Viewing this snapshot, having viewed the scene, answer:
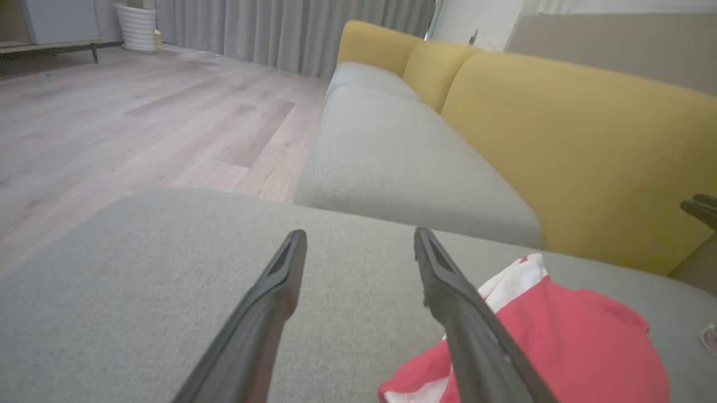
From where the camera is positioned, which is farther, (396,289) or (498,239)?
(498,239)

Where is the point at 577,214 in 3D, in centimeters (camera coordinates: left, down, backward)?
(-48.6, 0.1, -59.6)

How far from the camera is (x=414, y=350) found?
233 mm

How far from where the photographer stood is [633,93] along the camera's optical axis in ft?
1.786

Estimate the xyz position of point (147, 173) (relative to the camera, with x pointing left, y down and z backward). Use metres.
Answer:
(0.769, -0.146, -0.977)

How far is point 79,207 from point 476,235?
108.5 cm

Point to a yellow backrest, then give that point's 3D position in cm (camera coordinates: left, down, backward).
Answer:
(588, 151), at (-51.2, -13.9, -59.4)

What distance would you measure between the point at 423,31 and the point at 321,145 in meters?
3.277

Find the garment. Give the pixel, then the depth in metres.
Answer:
(571, 342), 0.248 metres

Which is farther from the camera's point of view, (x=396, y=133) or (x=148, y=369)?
(x=396, y=133)

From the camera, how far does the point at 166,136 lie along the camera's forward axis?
1234mm

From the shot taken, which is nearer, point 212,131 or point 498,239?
point 498,239

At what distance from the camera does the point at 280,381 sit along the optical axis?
0.191 metres

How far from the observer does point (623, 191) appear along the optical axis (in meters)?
0.519

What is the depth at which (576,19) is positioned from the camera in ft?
3.531

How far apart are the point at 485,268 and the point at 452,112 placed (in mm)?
1179

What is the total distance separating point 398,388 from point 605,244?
63.4 cm

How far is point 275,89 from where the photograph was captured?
2.408 meters

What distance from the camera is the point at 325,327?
0.234m
